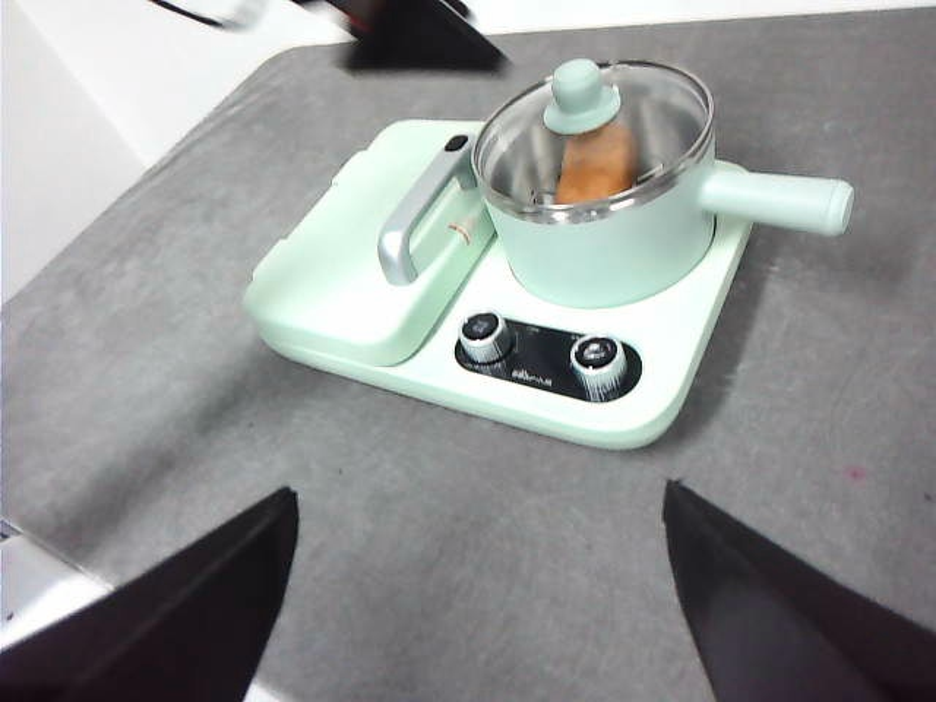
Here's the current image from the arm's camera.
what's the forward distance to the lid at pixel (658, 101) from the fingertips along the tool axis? 36.6 cm
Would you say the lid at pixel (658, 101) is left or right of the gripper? Right
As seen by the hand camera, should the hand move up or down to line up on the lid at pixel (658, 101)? Up
